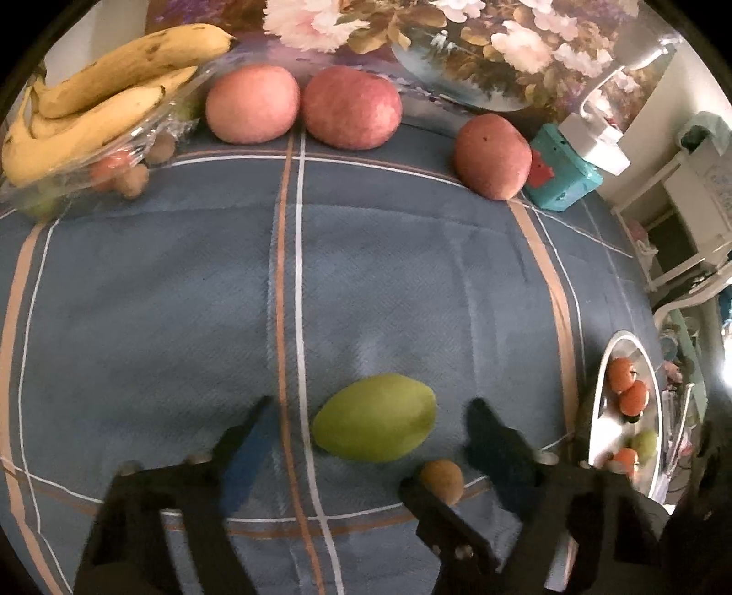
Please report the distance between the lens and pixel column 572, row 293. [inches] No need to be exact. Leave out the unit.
8
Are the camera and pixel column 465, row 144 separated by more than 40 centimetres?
No.
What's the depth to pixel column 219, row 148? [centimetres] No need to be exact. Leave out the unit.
15
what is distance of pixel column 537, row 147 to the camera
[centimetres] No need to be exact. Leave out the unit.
22
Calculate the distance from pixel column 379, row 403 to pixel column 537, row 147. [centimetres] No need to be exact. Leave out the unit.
31
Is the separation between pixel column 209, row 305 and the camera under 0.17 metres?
Yes.
